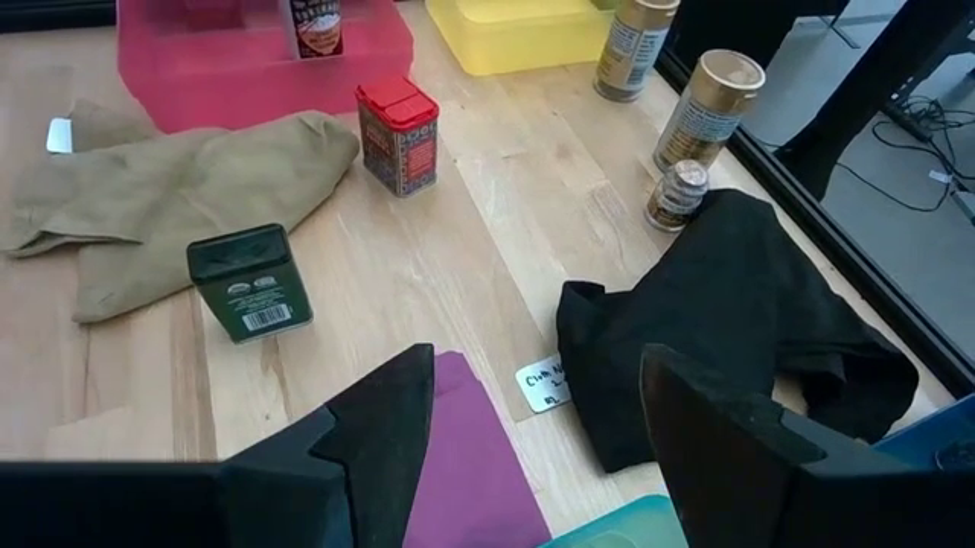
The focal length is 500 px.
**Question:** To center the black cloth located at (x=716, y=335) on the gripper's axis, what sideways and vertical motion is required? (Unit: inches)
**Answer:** right: 6.1 inches / down: 4.4 inches

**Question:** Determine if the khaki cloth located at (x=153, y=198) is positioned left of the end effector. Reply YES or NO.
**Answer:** YES

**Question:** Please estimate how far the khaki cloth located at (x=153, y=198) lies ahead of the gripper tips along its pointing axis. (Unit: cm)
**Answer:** approx. 29.0 centimeters

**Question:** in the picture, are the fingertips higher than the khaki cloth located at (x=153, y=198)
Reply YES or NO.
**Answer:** NO

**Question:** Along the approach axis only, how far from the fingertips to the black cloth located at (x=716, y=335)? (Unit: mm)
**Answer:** approx. 226 millimeters

